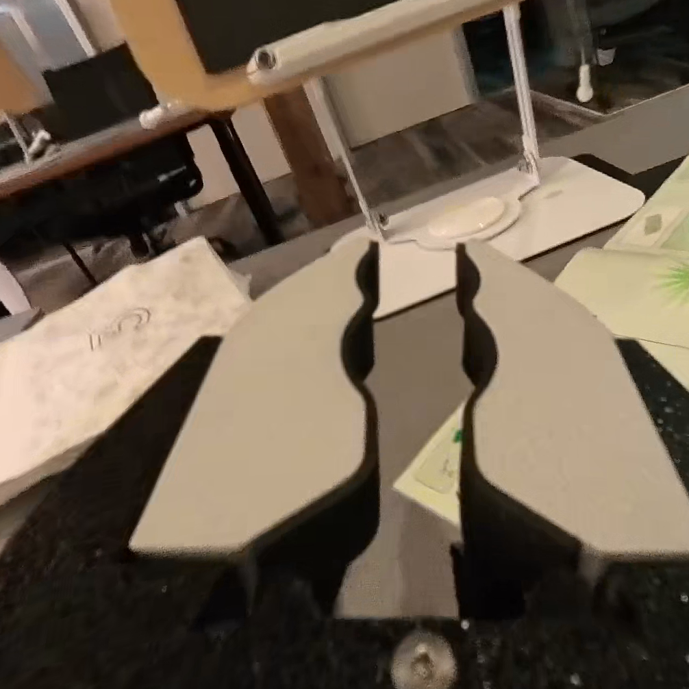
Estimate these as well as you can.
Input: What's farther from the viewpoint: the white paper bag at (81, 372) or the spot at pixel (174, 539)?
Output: The white paper bag at (81, 372).
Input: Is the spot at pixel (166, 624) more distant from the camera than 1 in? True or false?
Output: True.
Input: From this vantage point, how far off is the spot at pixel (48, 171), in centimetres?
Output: About 156.6 cm from the camera.
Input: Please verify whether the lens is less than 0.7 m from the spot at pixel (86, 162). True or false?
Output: False.
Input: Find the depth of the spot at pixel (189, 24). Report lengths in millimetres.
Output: Depth: 331 mm.
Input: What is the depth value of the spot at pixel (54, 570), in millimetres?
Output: Roughly 69 mm.
